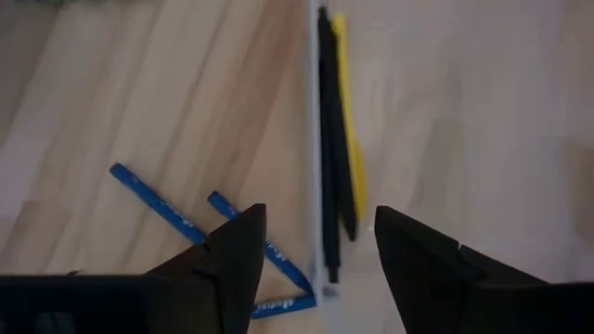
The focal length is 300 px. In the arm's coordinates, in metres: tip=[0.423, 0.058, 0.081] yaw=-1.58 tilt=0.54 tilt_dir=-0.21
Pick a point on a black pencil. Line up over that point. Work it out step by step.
Black pencil: at (327, 147)
Where the gripper would land: (298, 223)
Offset right in the image ≈ 0.018 m
Offset up in the image ≈ 0.048 m
Image right, in the arm's axes = (cos(yaw), sin(yaw)) = (cos(-1.58), sin(-1.58)) = (-0.009, -1.000)
Image up, in the arm's axes = (-sin(yaw), cos(yaw)) = (1.000, -0.009)
Move = offset right × image right + offset up × image up = 0.018 × (-0.009, -1.000) + 0.048 × (1.000, -0.009) = (0.048, -0.018) m
New position = tip + move = (0.423, 0.058) + (0.048, -0.018) = (0.471, 0.040) m
Distance to move = √(0.048² + (-0.018)²) = 0.051 m
Lined up to begin with (within 0.02 m)? 0.051 ≥ 0.02, so no
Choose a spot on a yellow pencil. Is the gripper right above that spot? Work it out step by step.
Yellow pencil: at (350, 139)
Where the gripper would land: (298, 223)
Offset right in the image ≈ 0.034 m
Offset up in the image ≈ 0.055 m
Image right, in the arm's axes = (cos(yaw), sin(yaw)) = (cos(-1.58), sin(-1.58)) = (-0.009, -1.000)
Image up, in the arm's axes = (-sin(yaw), cos(yaw)) = (1.000, -0.009)
Move = offset right × image right + offset up × image up = 0.034 × (-0.009, -1.000) + 0.055 × (1.000, -0.009) = (0.055, -0.034) m
New position = tip + move = (0.423, 0.058) + (0.055, -0.034) = (0.478, 0.024) m
Distance to move = √(0.055² + (-0.034)²) = 0.065 m
Lined up (within 0.02 m)? 0.065 ≥ 0.02, so no
